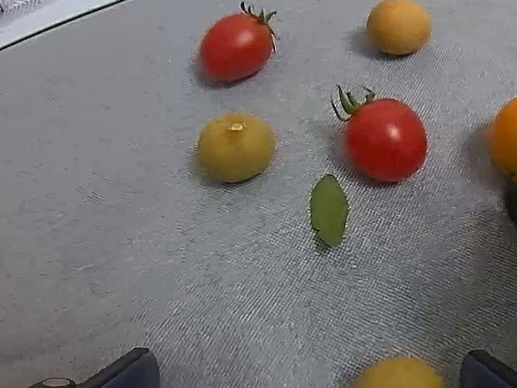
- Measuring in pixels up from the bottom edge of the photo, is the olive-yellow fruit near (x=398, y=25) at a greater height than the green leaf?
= yes
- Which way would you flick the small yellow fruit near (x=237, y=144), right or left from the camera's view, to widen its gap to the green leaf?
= left
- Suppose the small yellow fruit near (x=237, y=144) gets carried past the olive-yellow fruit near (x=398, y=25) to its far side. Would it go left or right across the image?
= right
